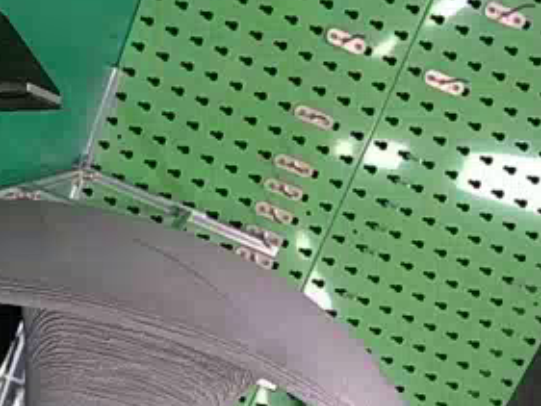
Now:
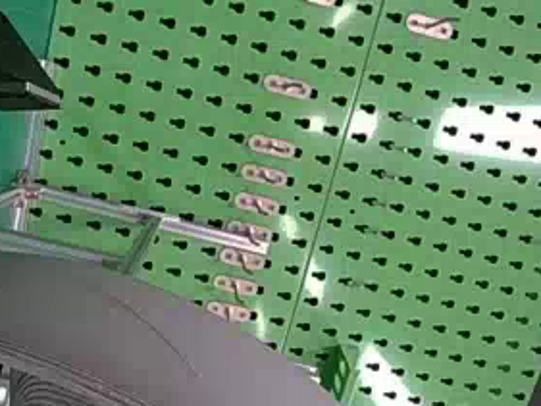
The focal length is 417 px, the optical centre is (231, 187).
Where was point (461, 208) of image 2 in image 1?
[452, 244]
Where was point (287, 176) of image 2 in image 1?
[303, 192]
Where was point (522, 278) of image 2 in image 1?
[501, 314]
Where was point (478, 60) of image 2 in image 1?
[483, 117]
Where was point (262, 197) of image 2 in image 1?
[279, 207]
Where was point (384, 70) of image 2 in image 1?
[399, 114]
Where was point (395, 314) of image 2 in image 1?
[381, 328]
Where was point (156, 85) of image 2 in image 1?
[204, 101]
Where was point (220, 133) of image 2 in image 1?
[251, 149]
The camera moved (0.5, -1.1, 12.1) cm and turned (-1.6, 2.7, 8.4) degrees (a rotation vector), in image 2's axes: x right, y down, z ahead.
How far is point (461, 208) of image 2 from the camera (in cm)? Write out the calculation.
Match in image 1: (452, 244)
Lens distortion: small
With the camera's turn undone = (452, 244) rotated by (1.6, -2.7, -8.4) degrees = (432, 200)
Disparity in x = 432 − 461 = -29 px
Pixels from centre = 432 − 231 = 201 px
Depth = (focal length × move right − pixels from centre × move ahead) / disparity = (417 × 0.5 − 201 × 12.1) / (-29) = (208.5 − 2432.1) / (-29) = -2223.6 / (-29) = 76.7 cm
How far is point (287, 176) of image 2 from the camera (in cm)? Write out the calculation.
Match in image 1: (303, 192)
Lens distortion: small
With the camera's turn undone = (303, 192) rotated by (1.6, -2.7, -8.4) degrees = (282, 171)
Disparity in x = 282 − 287 = -5 px, too small to triangulate
Depth ≈ 73.2 cm
